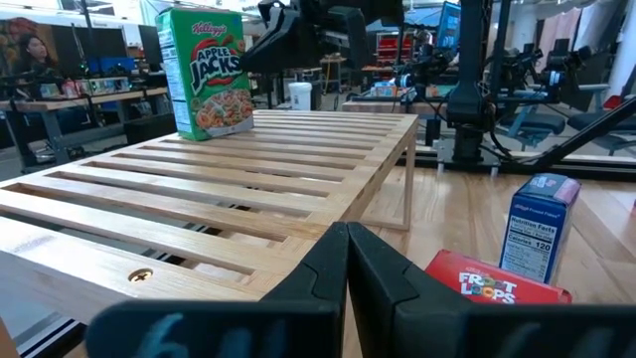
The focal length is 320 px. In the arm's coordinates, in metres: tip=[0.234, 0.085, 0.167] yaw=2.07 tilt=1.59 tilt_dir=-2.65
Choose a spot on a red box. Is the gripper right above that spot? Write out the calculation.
Red box: pixel (489, 284)
Where the gripper would land: (351, 273)
Gap right in the image: about 0.079 m
Gap up in the image: about 0.051 m, ignoring height (the point only appears below the landing spot because of the viewpoint)
Image right, in the arm's axes = (cos(yaw), sin(yaw)) = (cos(2.07), sin(2.07)) = (-0.479, 0.878)
Image up, in the arm's axes = (-sin(yaw), cos(yaw)) = (-0.878, -0.479)
Move = gap right * image right + gap up * image up = 0.079 * (-0.479, 0.878) + 0.051 * (-0.878, -0.479) = (-0.083, 0.045) m
Target = tip + move = (0.234, 0.085) + (-0.083, 0.045) = (0.151, 0.130) m
Distance to move = sqrt((-0.083)^2 + 0.045^2) = 0.094 m
Lined up (within 0.02 m)? 0.094 >= 0.02, so no
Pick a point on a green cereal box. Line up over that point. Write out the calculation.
Green cereal box: pixel (202, 43)
Where the gripper would land: (351, 273)
Gap right in the image: about -0.118 m
Gap up in the image: about 0.232 m
Image right, in the arm's axes = (cos(yaw), sin(yaw)) = (cos(2.07), sin(2.07)) = (-0.479, 0.878)
Image up, in the arm's axes = (-sin(yaw), cos(yaw)) = (-0.878, -0.479)
Move = gap right * image right + gap up * image up = -0.118 * (-0.479, 0.878) + 0.232 * (-0.878, -0.479) = (-0.147, -0.215) m
Target = tip + move = (0.234, 0.085) + (-0.147, -0.215) = (0.087, -0.130) m
Distance to move = sqrt((-0.147)^2 + (-0.215)^2) = 0.260 m
Lined up before the move (within 0.02 m)? 0.260 >= 0.02, so no
